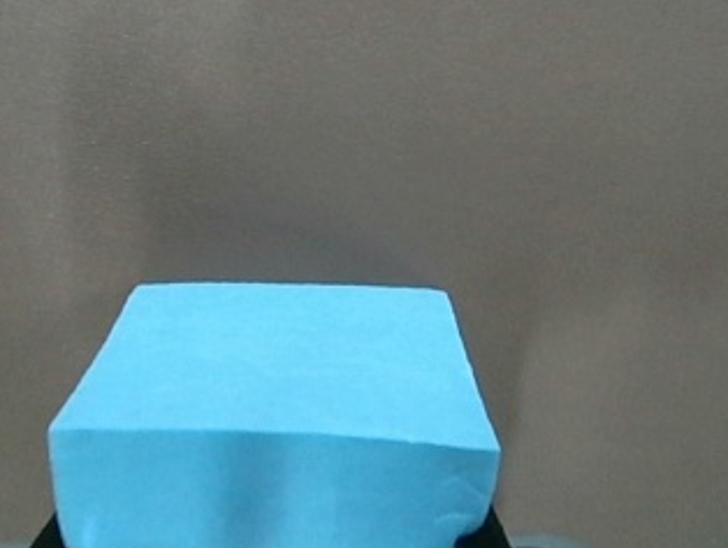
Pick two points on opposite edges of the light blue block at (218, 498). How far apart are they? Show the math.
Physical span ~ 5.8 cm
Edge pixels: (56, 498), (490, 498)
Span in the image = 490 - 56 = 434 px
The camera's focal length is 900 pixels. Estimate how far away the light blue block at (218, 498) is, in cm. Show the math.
Distance = focal length * physical span / span in the image = 900 * 5.8 / 434 = 12.0 cm
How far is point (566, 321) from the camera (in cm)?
17.9
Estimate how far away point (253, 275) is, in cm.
17.5
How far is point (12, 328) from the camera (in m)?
0.174
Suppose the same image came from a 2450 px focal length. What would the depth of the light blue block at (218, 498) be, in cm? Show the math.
Distance = focal length * physical span / span in the image = 2450 * 5.8 / 434 = 32.7 cm
